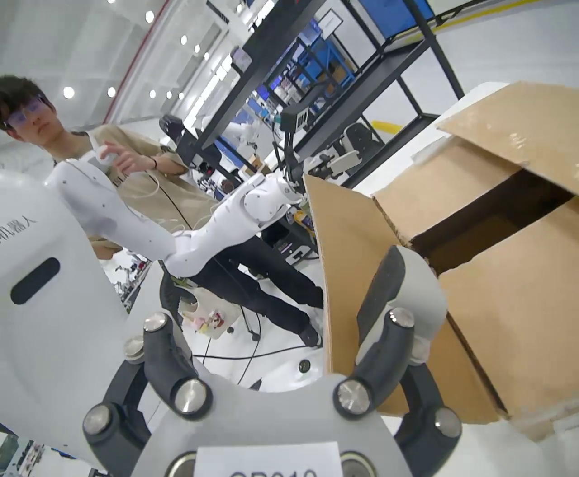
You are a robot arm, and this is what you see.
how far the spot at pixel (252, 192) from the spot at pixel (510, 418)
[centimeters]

That's roughly 47.7 centimeters.

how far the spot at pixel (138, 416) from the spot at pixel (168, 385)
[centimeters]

That's roughly 2.3 centimeters.

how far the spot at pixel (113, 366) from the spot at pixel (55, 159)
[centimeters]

That's roughly 83.6 centimeters.

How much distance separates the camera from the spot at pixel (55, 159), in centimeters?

Somewhere near 72.4 centimeters.

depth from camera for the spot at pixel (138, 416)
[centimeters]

It's roughly 6.9 centimeters from the lens.

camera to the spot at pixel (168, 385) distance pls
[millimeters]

Estimated at 61 millimeters.

